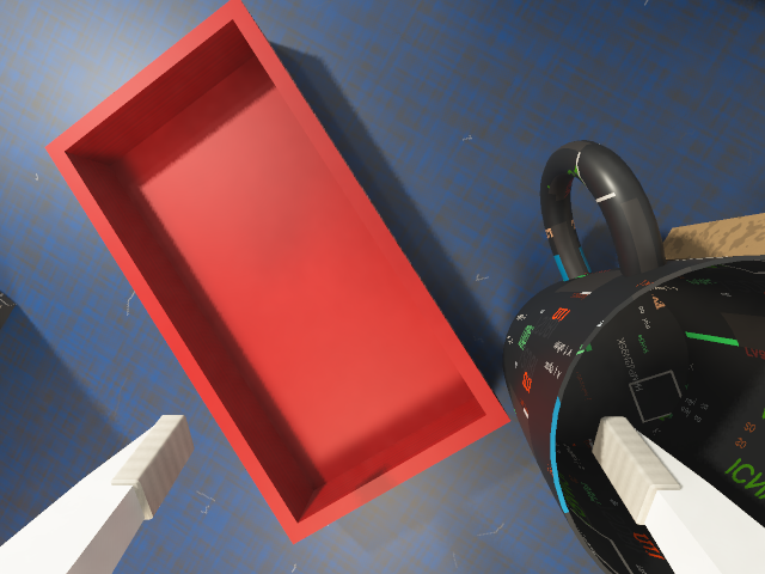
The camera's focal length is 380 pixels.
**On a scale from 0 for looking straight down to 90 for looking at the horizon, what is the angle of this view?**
7°.

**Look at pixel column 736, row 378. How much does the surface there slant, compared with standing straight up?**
6°.

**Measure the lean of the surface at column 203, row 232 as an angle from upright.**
90°.

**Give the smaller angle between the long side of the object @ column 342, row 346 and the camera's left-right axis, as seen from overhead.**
57°.

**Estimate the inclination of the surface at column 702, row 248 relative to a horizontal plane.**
90°.

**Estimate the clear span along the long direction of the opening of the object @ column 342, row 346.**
6.9 in.

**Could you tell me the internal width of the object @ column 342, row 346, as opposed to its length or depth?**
3.4 in.

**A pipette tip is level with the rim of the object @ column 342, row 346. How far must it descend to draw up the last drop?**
0.9 in.

